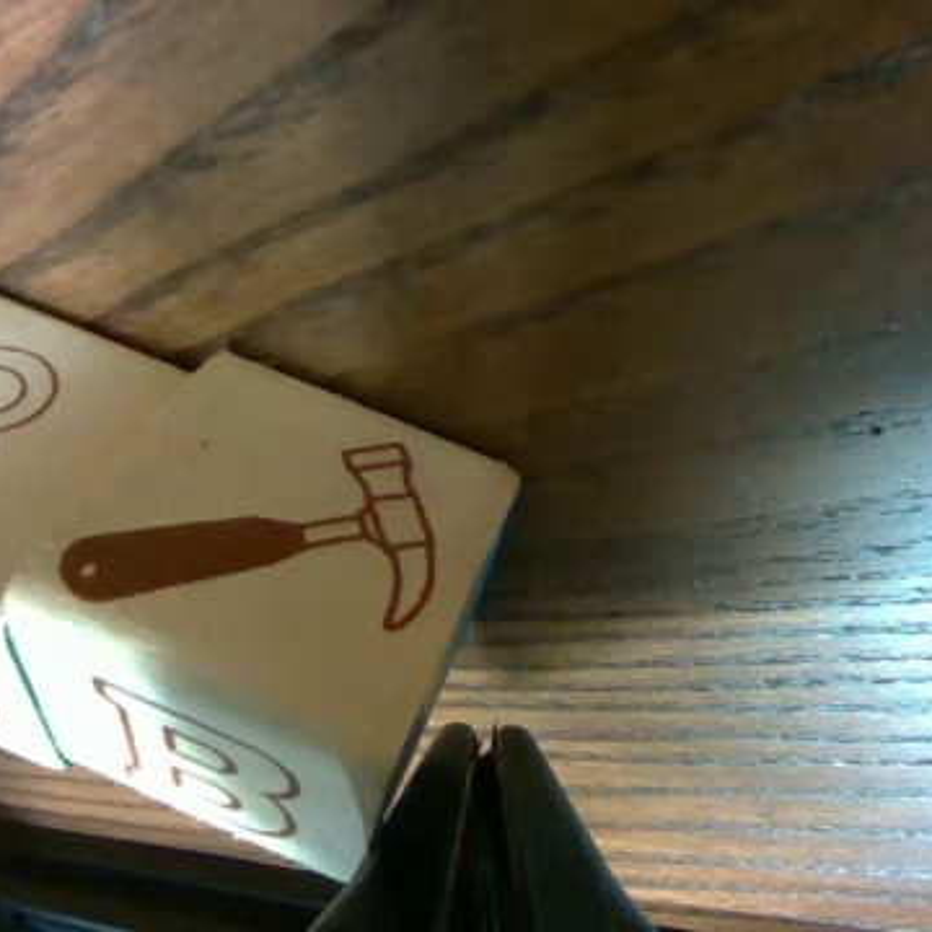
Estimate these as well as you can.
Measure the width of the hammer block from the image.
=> ~1.3 inches
